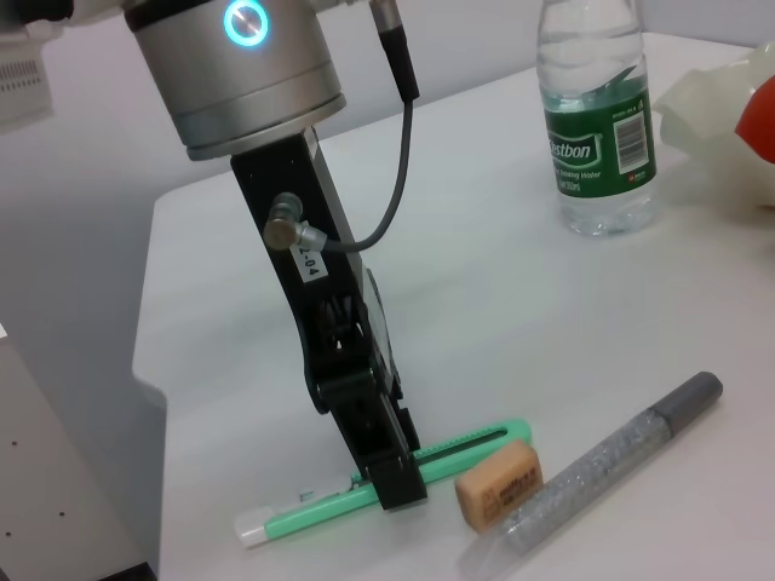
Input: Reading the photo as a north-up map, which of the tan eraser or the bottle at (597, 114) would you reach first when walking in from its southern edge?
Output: The tan eraser.
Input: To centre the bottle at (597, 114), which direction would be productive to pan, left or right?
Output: Right.
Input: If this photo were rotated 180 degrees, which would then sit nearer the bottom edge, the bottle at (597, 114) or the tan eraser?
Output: The bottle.
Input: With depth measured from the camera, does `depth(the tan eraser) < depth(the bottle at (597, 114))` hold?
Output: Yes.
